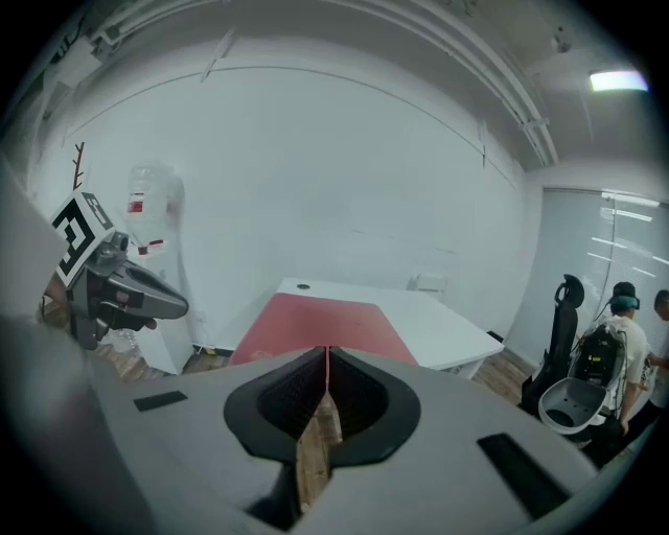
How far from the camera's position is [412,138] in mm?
845

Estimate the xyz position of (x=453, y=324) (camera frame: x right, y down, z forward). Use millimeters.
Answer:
(501, 241, 549)

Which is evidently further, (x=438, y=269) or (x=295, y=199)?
(x=438, y=269)

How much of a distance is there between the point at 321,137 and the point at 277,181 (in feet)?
1.19

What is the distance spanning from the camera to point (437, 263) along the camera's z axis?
3.633 ft

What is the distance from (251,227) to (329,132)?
717 mm

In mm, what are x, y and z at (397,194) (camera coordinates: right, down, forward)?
(413, -470, 928)

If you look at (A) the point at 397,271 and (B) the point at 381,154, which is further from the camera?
(A) the point at 397,271

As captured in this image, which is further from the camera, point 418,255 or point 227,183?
point 418,255

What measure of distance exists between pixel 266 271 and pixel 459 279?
5.065 feet

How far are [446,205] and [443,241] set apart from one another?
0.29 meters

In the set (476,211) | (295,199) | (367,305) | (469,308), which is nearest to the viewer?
(367,305)

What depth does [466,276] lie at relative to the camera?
1.19 m

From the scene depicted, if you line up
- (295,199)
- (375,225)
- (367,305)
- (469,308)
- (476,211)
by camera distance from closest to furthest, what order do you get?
(367,305) < (295,199) < (375,225) < (476,211) < (469,308)

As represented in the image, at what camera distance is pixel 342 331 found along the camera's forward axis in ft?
1.45

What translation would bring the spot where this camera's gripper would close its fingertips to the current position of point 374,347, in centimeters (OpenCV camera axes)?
(11.6, 16.1, 28.1)

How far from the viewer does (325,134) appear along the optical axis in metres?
0.75

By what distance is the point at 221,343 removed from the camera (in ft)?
3.10

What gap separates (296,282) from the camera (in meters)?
0.77

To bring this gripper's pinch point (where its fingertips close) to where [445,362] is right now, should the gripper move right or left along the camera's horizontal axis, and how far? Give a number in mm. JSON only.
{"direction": "right", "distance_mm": 314}

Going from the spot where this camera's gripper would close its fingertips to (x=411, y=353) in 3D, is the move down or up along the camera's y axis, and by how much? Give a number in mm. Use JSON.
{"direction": "down", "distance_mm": 183}

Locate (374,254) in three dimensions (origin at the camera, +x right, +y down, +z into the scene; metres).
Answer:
(0.263, -0.083, 0.995)

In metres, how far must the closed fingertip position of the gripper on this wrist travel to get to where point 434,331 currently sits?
0.56

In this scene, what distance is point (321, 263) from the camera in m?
0.94

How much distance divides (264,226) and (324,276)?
1.503ft

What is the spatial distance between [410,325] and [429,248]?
0.78 m

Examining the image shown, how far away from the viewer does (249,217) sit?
796mm
